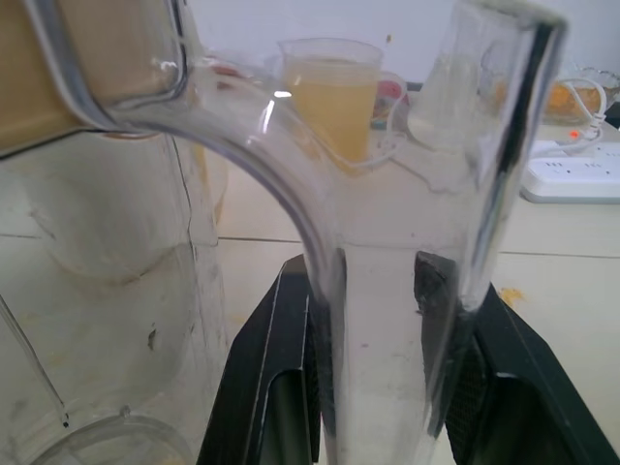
The actual distance between point x=510, y=297 and point x=213, y=418 is close to 25 centimeters.
The distance from point x=549, y=372 to point x=536, y=197 is 34 centimeters.
The distance from the camera to point x=585, y=173 is 38 centimeters.
Between point x=583, y=151 and point x=18, y=50, the one lying at greater depth is point x=583, y=151.
